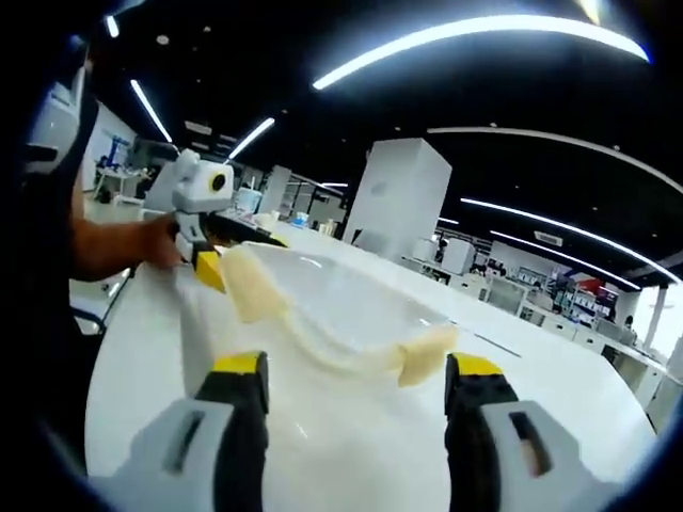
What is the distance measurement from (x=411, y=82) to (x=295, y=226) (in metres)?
2.148

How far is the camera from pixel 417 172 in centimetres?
308.7

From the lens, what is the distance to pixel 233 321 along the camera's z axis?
0.674ft

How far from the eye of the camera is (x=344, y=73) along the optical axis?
187.6cm

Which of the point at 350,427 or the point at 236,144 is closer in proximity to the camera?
the point at 350,427

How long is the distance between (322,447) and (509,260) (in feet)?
21.217

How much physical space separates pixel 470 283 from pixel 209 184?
251.0cm

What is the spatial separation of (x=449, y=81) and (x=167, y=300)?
2.763m

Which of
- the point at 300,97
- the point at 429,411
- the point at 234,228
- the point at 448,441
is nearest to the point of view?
the point at 448,441

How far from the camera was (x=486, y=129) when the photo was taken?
2122 millimetres

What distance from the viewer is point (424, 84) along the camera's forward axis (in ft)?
6.291

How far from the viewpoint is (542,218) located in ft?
11.400

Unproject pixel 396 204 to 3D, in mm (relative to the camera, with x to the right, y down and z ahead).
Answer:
(626, -793, 3157)

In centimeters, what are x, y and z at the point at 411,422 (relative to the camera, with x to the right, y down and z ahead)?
(4.6, 13.0, 13.9)

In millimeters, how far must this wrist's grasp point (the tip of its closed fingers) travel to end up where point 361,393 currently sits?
70

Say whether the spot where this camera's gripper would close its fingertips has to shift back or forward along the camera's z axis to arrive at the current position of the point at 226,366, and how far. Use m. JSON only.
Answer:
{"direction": "back", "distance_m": 0.049}

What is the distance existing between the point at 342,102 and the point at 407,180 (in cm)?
158.2

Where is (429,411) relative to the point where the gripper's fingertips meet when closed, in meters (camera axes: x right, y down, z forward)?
(0.056, 0.078, 0.028)

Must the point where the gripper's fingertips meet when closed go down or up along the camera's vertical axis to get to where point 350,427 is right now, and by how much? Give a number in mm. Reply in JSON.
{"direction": "down", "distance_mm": 61}

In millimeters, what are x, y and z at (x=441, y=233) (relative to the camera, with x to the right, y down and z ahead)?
(2278, -669, 5496)

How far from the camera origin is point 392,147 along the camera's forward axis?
3.344 m

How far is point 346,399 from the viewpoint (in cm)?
15.3

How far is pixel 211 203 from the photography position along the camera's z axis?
9.14 inches

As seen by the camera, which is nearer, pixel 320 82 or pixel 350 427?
pixel 350 427

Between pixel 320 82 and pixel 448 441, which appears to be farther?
pixel 320 82

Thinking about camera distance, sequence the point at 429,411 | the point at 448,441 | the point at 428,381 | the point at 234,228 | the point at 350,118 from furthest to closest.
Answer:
1. the point at 350,118
2. the point at 234,228
3. the point at 428,381
4. the point at 429,411
5. the point at 448,441

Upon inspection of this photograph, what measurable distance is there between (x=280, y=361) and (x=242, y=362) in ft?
0.332
